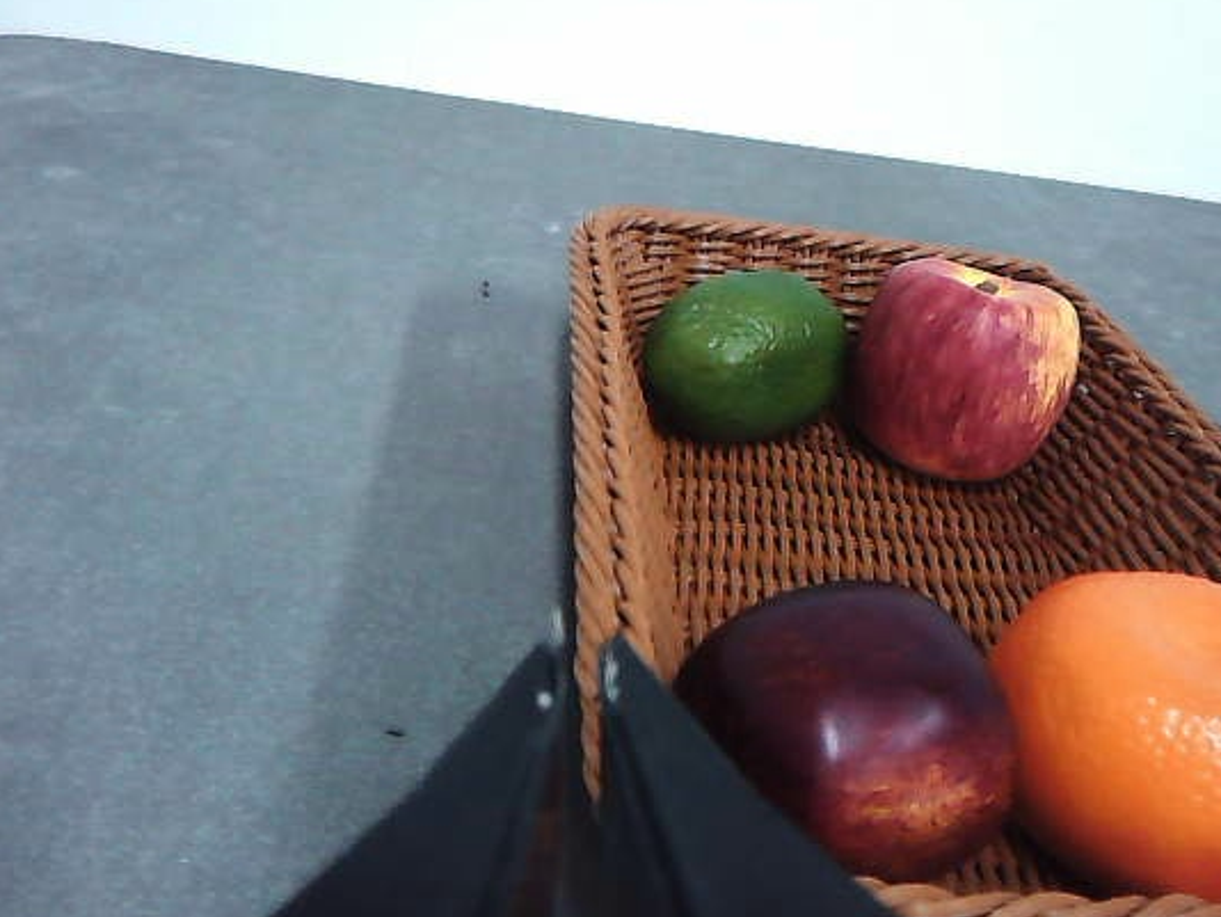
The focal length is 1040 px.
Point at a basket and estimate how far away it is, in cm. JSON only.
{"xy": [838, 527], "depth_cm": 33.8}
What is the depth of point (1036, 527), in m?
0.353
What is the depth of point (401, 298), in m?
0.449
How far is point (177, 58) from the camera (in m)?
0.687
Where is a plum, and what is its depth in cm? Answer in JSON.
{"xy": [860, 723], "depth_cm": 19.3}
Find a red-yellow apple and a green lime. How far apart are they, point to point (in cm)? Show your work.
Red-yellow apple: at (963, 364), depth ≈ 33.0 cm
Green lime: at (746, 355), depth ≈ 33.5 cm
Difference across the image ≈ 6.8 cm
Depth difference = 33.5 - 33.0 = 0.5 cm
Distance = √(difference across the image² + depth difference²) = √(6.8² + 0.5²) = 6.8 cm
